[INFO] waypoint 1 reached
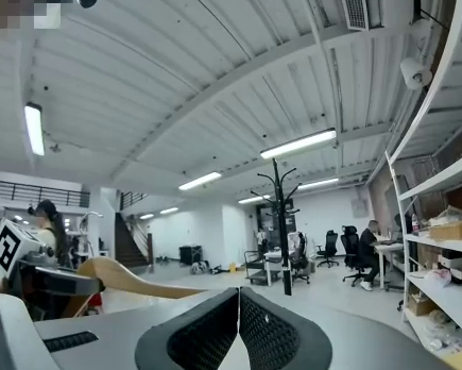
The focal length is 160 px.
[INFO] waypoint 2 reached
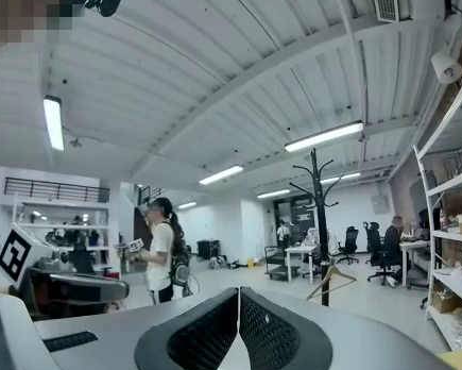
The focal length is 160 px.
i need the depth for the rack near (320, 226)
3.0 ft
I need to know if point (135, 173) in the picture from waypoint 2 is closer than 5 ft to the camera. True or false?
false
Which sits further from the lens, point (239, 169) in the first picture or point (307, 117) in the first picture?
point (239, 169) in the first picture
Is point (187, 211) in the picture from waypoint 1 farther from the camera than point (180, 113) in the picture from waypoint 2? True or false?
true
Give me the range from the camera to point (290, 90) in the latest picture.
6.2 ft
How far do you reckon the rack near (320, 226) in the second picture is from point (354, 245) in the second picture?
15.0 ft
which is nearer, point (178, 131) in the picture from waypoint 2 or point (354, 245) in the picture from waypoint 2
point (178, 131) in the picture from waypoint 2
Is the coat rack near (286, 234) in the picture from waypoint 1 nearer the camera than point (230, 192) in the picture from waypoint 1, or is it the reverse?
the coat rack near (286, 234) in the picture from waypoint 1
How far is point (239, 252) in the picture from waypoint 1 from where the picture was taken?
17.3 ft
